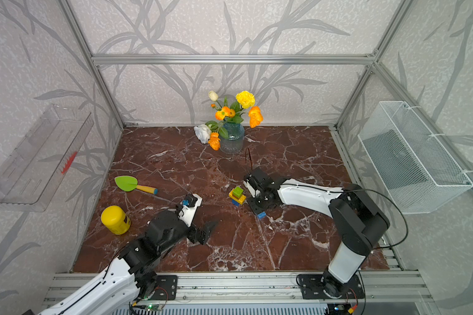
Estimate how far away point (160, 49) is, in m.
0.948
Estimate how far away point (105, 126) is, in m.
1.122
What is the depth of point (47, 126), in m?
0.746
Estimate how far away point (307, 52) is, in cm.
96.7
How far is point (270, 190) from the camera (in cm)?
68.1
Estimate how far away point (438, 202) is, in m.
0.666
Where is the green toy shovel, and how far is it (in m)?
(126, 183), 1.004 m
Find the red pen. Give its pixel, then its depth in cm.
(68, 163), 68.3 cm
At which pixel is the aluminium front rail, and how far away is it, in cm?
(391, 287), 76.7 cm
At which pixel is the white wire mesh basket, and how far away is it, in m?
(423, 185), 0.619 m
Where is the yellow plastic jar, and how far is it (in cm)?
(113, 217), 79.9 cm
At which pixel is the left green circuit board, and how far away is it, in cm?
(149, 307), 71.7 cm
